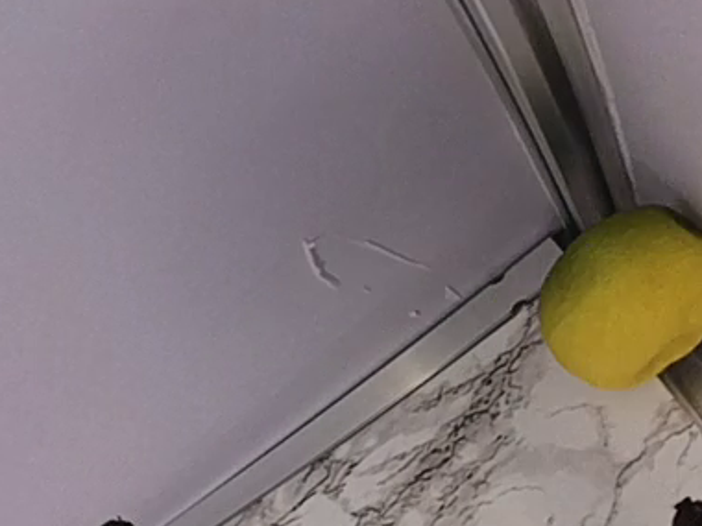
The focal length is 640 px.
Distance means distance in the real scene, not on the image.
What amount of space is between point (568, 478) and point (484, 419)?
0.158ft

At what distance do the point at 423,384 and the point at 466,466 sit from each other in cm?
4.8

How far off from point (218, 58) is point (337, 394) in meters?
0.202

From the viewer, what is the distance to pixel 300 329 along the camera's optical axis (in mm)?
286

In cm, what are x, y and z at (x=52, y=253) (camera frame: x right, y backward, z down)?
(-10.4, -20.6, -0.3)

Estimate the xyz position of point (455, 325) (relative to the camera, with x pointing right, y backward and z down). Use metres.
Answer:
(0.052, -0.316, 0.032)

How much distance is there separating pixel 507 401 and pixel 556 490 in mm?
48

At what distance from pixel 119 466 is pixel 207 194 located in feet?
0.559

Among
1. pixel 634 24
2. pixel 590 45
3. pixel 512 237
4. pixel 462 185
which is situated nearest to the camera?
pixel 634 24

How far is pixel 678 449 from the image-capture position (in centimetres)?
23.0

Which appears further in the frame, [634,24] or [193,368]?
[193,368]

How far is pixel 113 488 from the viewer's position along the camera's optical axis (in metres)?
0.317

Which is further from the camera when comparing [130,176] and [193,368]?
[193,368]

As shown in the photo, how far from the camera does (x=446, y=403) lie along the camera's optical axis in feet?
0.967

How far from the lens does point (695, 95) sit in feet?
0.512

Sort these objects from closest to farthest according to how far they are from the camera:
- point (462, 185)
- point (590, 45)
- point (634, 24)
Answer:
point (634, 24)
point (590, 45)
point (462, 185)

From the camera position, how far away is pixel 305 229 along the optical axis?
0.808ft

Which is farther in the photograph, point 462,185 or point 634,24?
point 462,185

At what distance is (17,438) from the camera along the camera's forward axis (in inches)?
10.28

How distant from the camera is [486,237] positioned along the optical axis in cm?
29.6

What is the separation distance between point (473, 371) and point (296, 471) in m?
0.107

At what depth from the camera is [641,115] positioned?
20.3 centimetres

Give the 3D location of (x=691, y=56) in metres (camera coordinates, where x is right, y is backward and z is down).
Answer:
(0.088, -0.143, -0.054)
